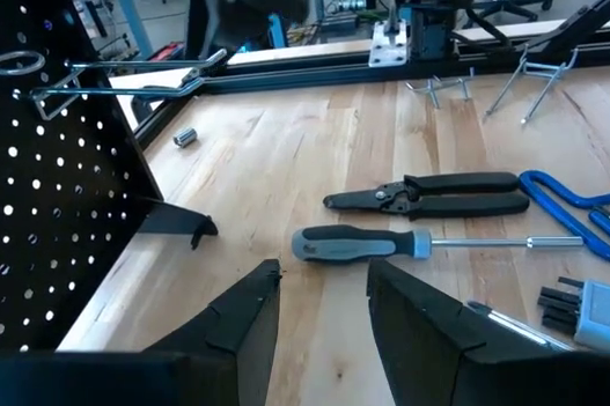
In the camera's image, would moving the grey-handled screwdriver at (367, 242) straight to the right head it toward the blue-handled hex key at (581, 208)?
yes
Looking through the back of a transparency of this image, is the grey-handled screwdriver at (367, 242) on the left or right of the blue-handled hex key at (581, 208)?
right
